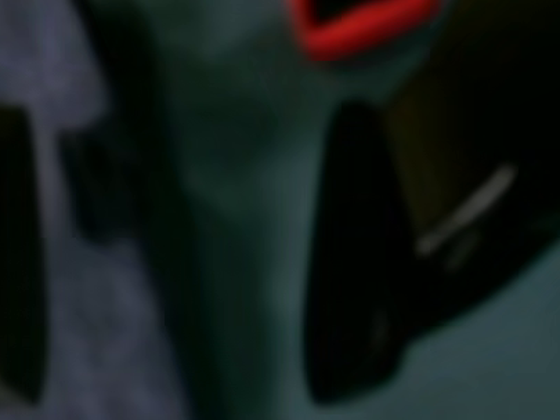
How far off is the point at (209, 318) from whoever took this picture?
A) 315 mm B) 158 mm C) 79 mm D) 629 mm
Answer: B
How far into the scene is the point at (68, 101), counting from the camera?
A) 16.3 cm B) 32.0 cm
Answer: A
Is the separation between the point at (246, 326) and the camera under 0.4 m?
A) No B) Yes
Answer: B
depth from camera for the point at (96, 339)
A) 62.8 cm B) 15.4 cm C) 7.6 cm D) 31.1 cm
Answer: B
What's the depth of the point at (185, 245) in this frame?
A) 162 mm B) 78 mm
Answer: A
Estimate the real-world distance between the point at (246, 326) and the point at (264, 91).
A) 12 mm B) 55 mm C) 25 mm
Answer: B
